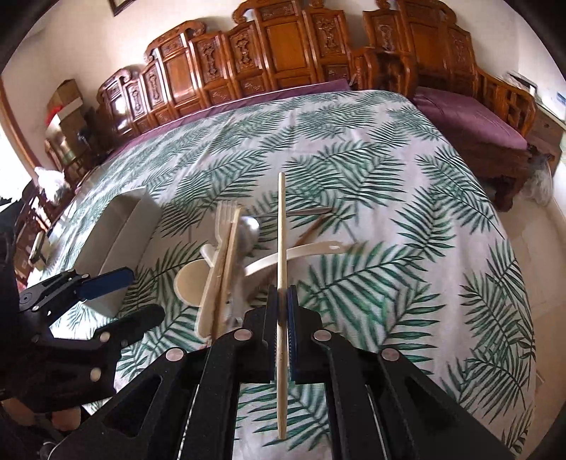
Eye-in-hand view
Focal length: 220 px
**Question:** Does the pale chopstick at [282, 247] lie farther from the camera than the metal spoon at [247, 228]? Write 1 for yes and 0 for no.
**Answer:** 0

**Question:** I want to know how far the point at [151, 116] is from the camera. Use cm. Leave out the unit.
**Answer:** 121.6

**Question:** Work out how far the metal spoon at [247, 228] is from the point at [185, 149]. Use cm. Leave out the unit.
**Answer:** 37.2

**Question:** Which one's nearer, the point at [169, 222] or the point at [123, 91]?
**Answer:** point at [169, 222]

**Question:** How far off is the point at [185, 149] from whoever took this picture? Use cm. Leave out the unit.
**Answer:** 47.3

**Question:** How do the point at [331, 147] and the point at [137, 233] compare, which is closer to the camera?
**Answer:** point at [137, 233]

**Question:** camera to the point at [203, 191] distance pls
Use cm. Leave out the unit.
**Answer:** 33.4

